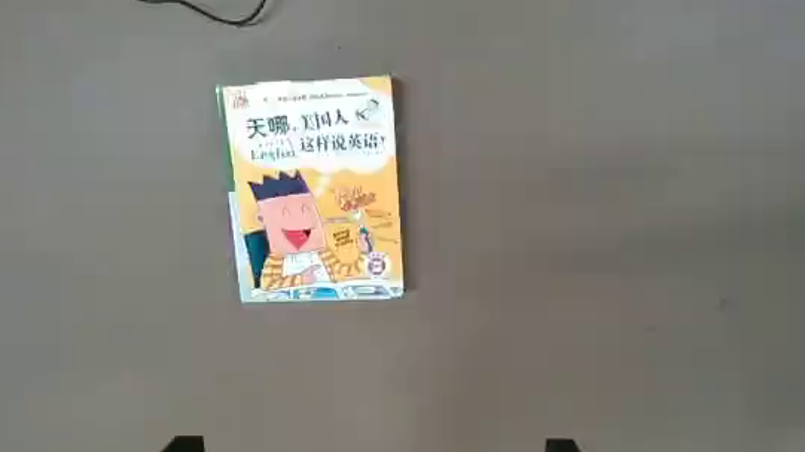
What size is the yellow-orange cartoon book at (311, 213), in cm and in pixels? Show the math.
True size ~ 23.5 cm
Edges: (304, 81), (317, 300)
Size in pixels = sqrt((317 - 304)**2 + (300 - 81)**2) = 219 px
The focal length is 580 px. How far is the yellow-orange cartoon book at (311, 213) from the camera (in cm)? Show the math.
Distance from the camera = focal length * true size / size in pixels = 580 * 23.5 / 219 = 62.2 cm
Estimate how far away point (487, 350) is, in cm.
68.7
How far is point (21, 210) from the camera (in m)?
0.658
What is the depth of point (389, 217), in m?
0.624
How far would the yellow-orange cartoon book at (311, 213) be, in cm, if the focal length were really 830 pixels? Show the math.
Distance from the camera = focal length * true size / size in pixels = 830 * 23.5 / 219 = 89.1 cm
